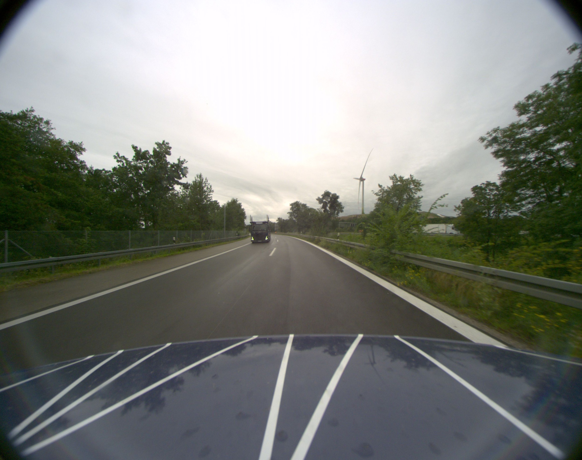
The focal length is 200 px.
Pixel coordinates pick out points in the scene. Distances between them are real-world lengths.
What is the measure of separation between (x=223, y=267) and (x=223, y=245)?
55.9ft

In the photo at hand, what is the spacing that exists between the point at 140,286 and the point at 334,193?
138 feet

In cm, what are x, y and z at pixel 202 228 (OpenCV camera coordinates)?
(-1450, -65, 3307)

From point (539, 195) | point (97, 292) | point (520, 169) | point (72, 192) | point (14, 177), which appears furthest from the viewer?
point (72, 192)

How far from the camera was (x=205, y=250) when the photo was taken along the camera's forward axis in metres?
20.0

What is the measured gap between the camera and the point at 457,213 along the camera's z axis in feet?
151

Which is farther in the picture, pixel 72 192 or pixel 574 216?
pixel 72 192

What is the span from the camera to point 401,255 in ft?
21.7

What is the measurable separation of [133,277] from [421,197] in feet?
108

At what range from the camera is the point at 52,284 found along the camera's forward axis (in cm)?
745

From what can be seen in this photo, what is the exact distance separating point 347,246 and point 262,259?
5.28 metres

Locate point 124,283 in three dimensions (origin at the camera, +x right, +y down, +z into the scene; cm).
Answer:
(-609, 185, 743)

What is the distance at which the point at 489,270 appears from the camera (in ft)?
107

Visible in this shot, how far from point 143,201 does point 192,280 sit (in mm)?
17220

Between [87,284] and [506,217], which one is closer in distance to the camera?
[87,284]

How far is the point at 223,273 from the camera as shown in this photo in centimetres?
838

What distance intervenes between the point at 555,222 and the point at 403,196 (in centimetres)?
1829

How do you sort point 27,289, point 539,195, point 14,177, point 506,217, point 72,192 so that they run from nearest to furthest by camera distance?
1. point 27,289
2. point 14,177
3. point 539,195
4. point 72,192
5. point 506,217

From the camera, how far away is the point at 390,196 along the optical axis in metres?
28.5

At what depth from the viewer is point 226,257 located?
13.6 meters

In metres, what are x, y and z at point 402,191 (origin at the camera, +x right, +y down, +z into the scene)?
(14.10, -5.24, 25.99)

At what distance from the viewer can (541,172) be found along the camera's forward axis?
1408 centimetres

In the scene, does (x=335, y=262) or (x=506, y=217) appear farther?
(x=506, y=217)
